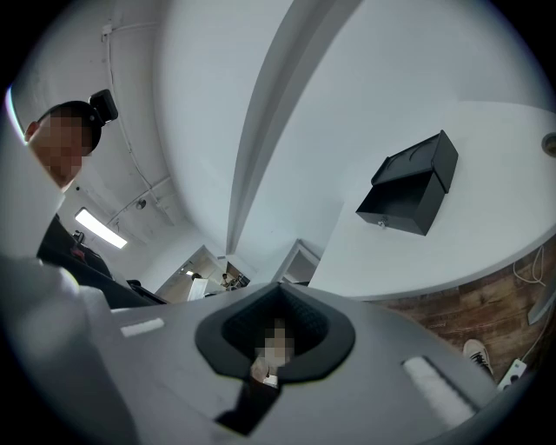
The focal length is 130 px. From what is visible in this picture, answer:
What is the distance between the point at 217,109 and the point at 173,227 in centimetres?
359.4

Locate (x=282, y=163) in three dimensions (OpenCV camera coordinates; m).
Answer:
(0.025, -0.366, 0.807)

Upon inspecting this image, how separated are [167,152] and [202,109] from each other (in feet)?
4.658

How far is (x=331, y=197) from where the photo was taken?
2.538ft

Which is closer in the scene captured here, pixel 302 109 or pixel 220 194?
pixel 302 109

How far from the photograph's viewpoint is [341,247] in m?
0.454

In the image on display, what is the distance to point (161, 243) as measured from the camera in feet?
8.970

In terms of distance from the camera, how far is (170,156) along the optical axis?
4.798 ft

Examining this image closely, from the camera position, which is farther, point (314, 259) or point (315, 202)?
point (314, 259)

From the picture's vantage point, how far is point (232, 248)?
2754mm

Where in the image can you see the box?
(410,195)

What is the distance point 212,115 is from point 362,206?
3.196 ft

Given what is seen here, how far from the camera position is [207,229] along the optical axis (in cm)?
255.9

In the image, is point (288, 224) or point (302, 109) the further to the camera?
point (288, 224)

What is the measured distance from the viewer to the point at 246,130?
638 millimetres

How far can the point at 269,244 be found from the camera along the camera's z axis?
1636 millimetres

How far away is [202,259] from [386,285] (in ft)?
20.293

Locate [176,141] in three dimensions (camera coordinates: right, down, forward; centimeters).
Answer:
(-113.6, -88.2, 110.8)
